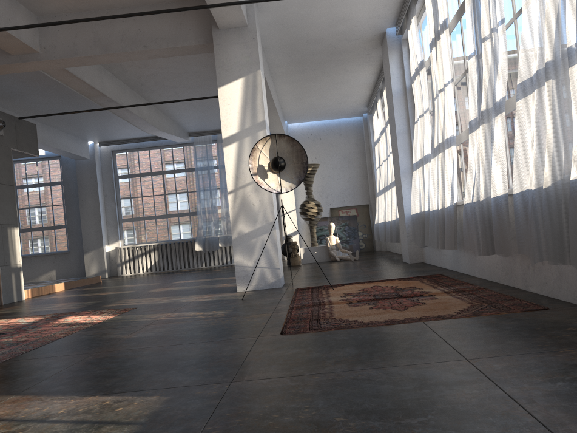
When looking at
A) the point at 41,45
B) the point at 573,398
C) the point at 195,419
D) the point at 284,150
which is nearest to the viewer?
the point at 573,398

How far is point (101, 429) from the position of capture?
204cm

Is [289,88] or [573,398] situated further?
[289,88]

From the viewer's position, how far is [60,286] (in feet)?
37.6

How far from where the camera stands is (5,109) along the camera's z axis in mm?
11819

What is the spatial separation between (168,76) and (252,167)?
4.90 metres

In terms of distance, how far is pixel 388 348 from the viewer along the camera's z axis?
284 cm

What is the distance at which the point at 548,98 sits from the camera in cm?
335

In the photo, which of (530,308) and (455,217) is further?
(455,217)

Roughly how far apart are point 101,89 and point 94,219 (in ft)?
23.7

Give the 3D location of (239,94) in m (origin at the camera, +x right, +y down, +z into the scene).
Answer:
(-0.65, -1.61, 7.15)

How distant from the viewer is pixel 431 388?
6.79 ft

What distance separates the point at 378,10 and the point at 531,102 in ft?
16.6

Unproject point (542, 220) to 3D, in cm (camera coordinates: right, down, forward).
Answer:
(169, 3, 351)

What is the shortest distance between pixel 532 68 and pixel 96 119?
1160cm

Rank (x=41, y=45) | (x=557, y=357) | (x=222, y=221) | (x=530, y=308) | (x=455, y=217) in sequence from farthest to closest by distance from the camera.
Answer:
(x=222, y=221), (x=41, y=45), (x=455, y=217), (x=530, y=308), (x=557, y=357)

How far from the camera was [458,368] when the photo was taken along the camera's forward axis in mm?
2307

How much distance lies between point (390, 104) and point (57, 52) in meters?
5.30

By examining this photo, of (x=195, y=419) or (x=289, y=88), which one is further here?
(x=289, y=88)

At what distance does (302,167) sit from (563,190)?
3.72 metres

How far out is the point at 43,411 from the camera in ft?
7.76

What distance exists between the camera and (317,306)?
15.7ft

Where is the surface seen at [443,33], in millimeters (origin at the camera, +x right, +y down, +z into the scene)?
(1795, -2112, 6180)
